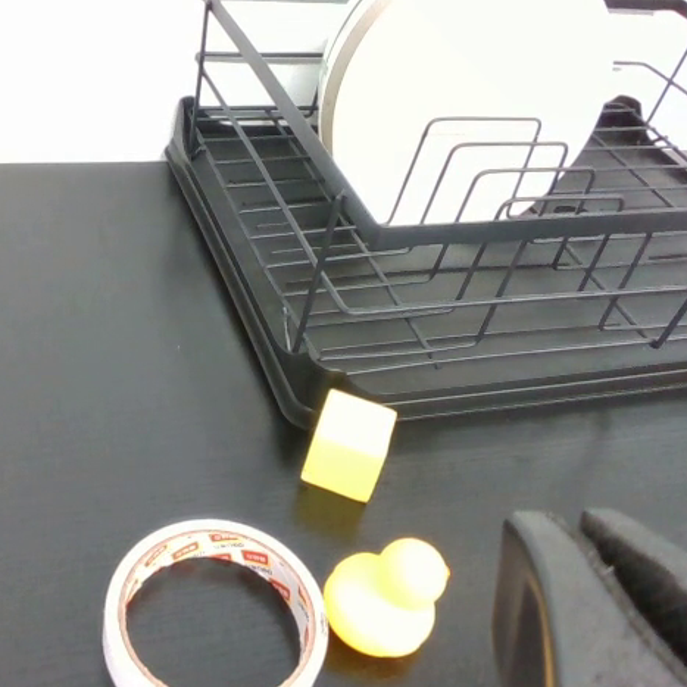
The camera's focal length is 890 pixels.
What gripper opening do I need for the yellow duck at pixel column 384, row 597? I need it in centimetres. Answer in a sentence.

The breadth of the yellow duck at pixel column 384, row 597 is about 5.3 centimetres.

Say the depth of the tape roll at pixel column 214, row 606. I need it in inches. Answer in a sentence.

The tape roll at pixel column 214, row 606 lies at roughly 15.8 inches from the camera.

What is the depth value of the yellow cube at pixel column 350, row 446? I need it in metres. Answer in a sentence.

From the viewpoint of this photo, the yellow cube at pixel column 350, row 446 is 0.440 metres away.

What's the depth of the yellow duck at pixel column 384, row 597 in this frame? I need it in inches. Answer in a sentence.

In this image, the depth of the yellow duck at pixel column 384, row 597 is roughly 15.2 inches.

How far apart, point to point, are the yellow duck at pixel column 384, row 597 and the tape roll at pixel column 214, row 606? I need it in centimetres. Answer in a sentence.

Measured point to point, the yellow duck at pixel column 384, row 597 and the tape roll at pixel column 214, row 606 are 7.6 centimetres apart.

